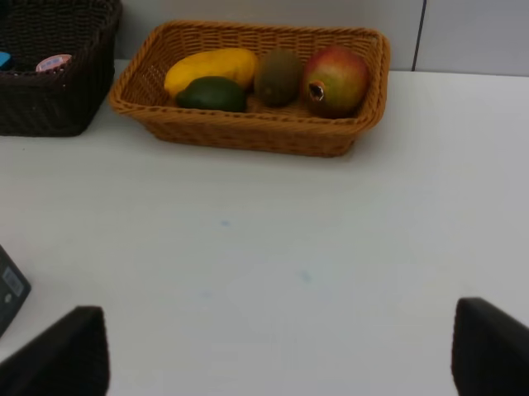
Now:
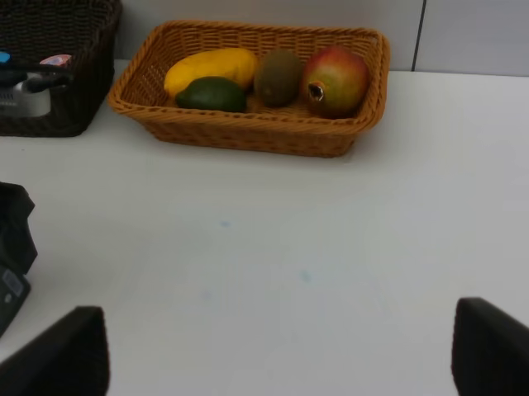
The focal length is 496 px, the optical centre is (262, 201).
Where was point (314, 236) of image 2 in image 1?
[314, 236]
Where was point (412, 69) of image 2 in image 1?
[413, 69]
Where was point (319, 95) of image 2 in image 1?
[319, 95]
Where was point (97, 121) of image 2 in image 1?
[97, 121]
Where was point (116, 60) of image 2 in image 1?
[116, 60]
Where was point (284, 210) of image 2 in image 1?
[284, 210]
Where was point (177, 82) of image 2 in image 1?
[177, 81]
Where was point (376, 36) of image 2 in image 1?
[376, 36]
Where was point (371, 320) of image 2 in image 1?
[371, 320]
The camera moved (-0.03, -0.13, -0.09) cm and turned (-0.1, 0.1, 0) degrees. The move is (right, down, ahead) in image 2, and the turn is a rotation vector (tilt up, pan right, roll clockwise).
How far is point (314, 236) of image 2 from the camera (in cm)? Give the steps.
Match in image 1: (314, 236)
Lens distortion: small
With the camera's turn undone = (314, 236) rotated by (0.1, -0.1, 0) degrees = (313, 235)
Shift in x = 313 - 314 = -1 px, too small to triangulate
Depth ≈ 48.1 cm
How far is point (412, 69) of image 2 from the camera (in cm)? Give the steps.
Match in image 1: (413, 69)
Lens distortion: small
With the camera's turn undone = (413, 69) rotated by (0.1, -0.1, 0) degrees = (412, 68)
Shift in y = 68 - 69 = -1 px, too small to triangulate
Depth ≈ 67.9 cm
